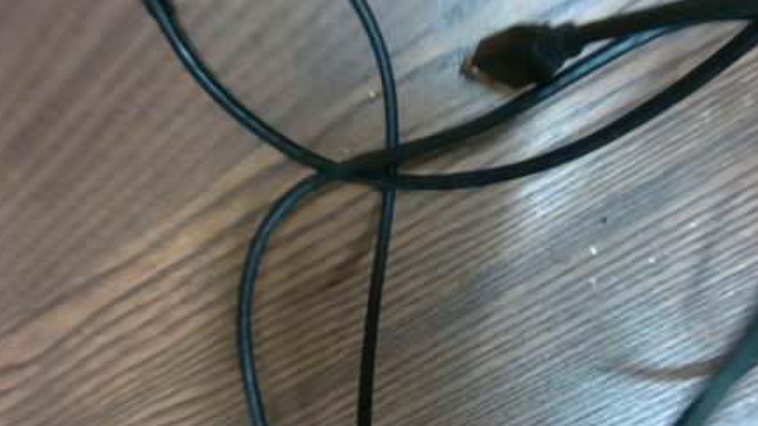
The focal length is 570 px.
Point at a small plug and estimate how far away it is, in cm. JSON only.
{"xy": [517, 57], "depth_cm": 17.4}
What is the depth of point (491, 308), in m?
0.197
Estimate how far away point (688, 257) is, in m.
0.189
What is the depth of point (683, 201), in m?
0.184
